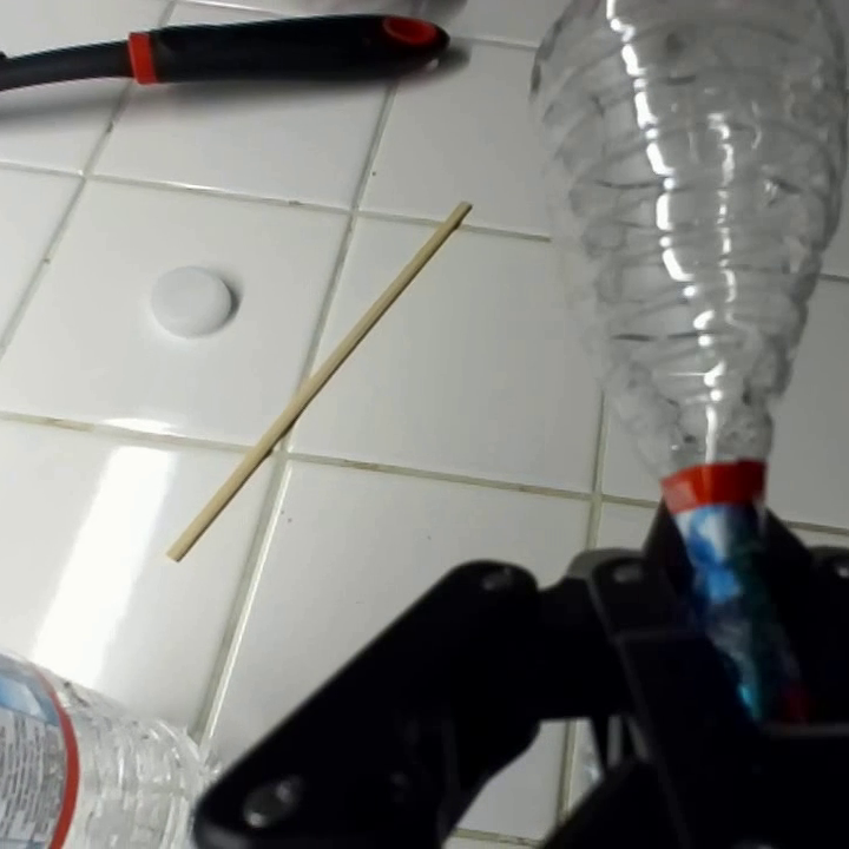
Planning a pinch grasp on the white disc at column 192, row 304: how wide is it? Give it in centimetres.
3cm

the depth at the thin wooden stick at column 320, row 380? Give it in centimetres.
33cm

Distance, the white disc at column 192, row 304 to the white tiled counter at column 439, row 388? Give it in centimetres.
11cm

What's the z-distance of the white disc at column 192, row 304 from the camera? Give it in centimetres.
34cm

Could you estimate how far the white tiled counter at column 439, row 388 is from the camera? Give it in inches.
13in

